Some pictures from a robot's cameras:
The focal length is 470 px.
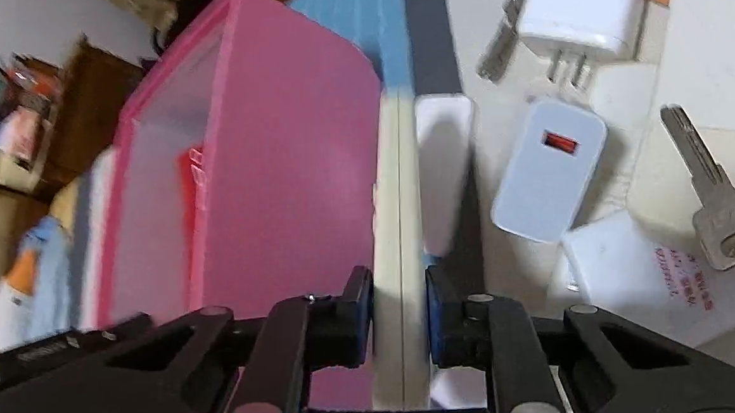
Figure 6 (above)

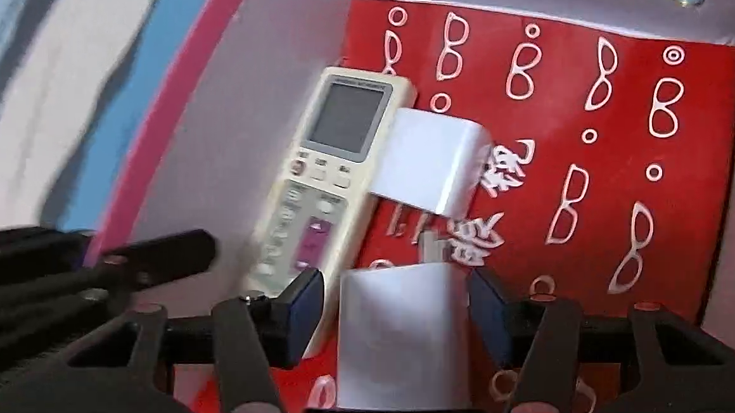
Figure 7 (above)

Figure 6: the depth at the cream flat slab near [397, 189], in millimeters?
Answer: 150 mm
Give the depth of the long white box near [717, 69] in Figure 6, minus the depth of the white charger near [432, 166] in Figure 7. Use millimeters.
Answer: -57 mm
